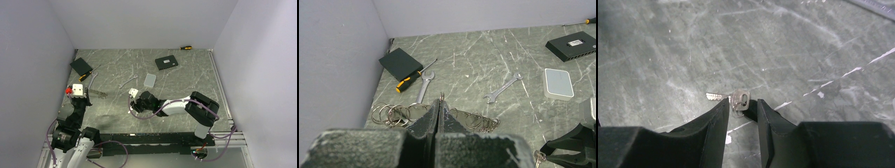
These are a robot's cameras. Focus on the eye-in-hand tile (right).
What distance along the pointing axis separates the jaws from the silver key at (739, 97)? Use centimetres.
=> 2 cm
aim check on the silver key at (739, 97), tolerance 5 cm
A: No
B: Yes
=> B: Yes
